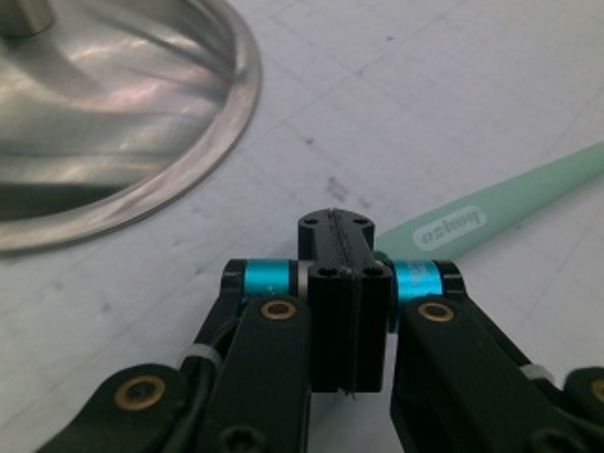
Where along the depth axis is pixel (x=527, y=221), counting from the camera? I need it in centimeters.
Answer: 13 cm.
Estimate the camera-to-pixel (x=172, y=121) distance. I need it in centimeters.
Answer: 13 cm.
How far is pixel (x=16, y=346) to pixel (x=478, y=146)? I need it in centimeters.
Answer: 15 cm.
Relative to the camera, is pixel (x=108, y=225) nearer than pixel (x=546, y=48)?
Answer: Yes.
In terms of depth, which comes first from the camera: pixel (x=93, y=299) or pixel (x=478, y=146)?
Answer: Pixel (x=93, y=299).
